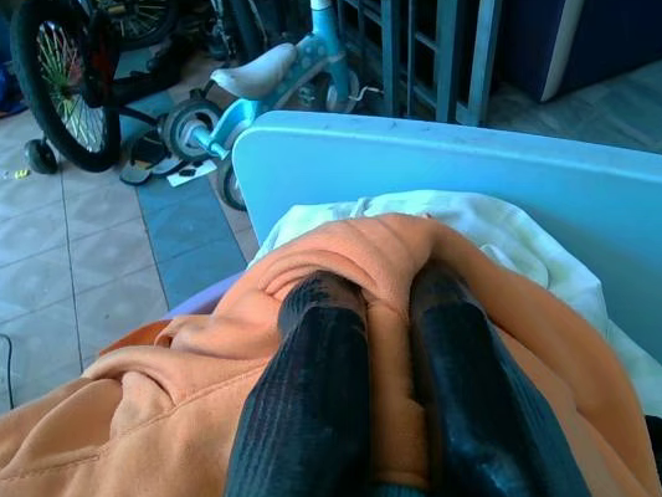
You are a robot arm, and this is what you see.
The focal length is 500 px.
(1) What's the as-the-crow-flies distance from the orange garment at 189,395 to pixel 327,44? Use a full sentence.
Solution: The 3D distance between the orange garment at 189,395 and pixel 327,44 comes to 1.239 m.
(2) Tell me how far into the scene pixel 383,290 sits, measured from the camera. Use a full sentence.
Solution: Pixel 383,290 has a depth from the camera of 0.083 m.
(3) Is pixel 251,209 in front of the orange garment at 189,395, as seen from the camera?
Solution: nope
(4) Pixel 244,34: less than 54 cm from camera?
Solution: nope
